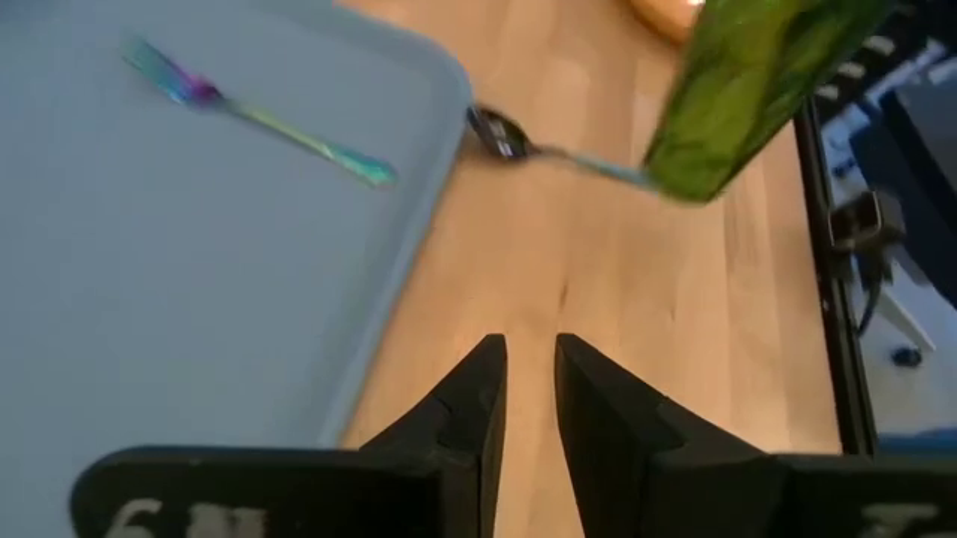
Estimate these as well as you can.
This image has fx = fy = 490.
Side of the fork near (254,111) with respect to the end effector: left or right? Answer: Left.
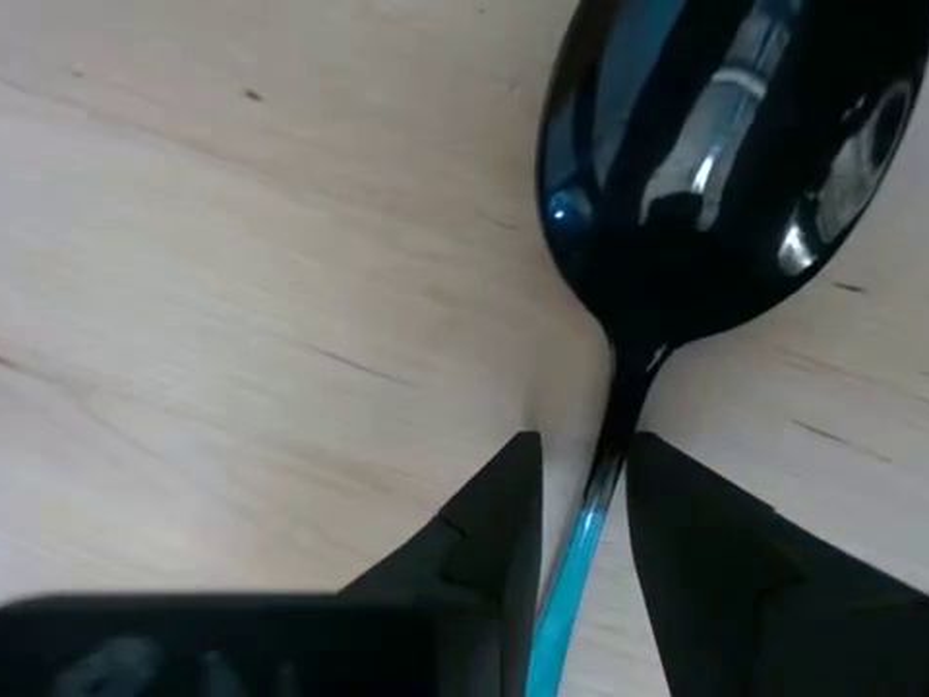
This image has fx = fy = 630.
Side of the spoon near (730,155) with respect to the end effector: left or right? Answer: Right.
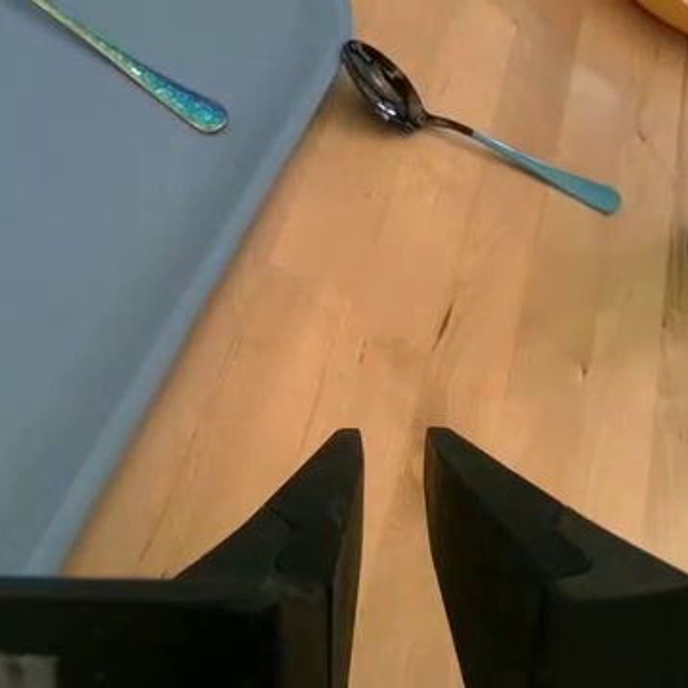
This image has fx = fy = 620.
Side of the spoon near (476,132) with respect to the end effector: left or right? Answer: Right.
